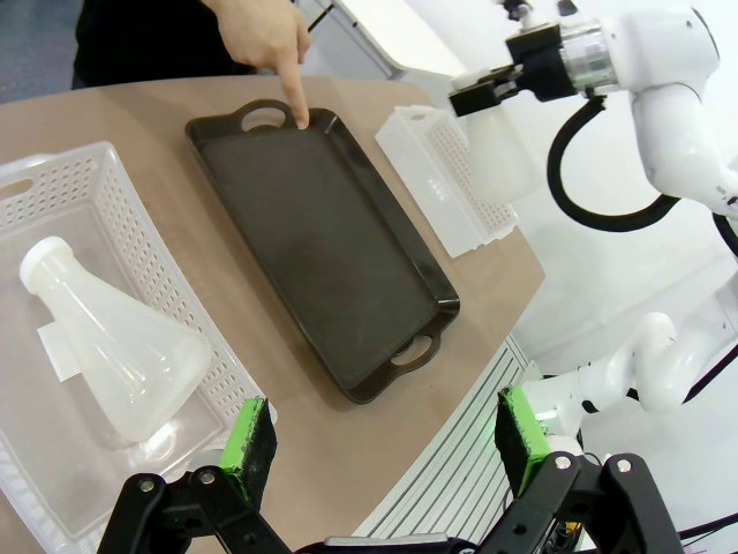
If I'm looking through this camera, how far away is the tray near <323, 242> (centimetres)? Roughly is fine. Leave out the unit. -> 54
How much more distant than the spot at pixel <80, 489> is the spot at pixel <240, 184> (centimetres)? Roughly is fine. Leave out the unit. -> 24
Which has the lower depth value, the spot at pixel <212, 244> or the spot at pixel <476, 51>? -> spot at pixel <212, 244>
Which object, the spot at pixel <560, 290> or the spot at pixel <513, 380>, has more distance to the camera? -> spot at pixel <560, 290>
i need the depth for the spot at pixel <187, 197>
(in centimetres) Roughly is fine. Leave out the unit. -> 43
